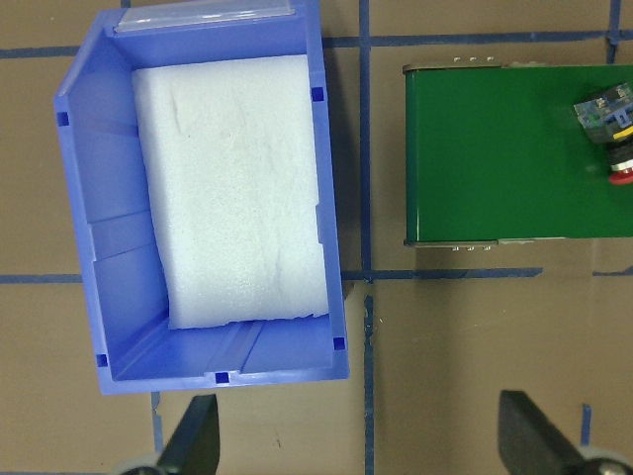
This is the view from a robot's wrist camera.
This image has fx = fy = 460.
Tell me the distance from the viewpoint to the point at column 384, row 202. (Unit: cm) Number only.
47.9

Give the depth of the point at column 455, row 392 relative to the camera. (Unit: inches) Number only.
19.9

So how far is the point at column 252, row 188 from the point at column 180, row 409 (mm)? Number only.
268

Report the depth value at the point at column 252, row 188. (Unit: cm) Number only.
44.8

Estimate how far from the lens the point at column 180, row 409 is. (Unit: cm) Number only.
51.8

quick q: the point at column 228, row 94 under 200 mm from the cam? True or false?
False.

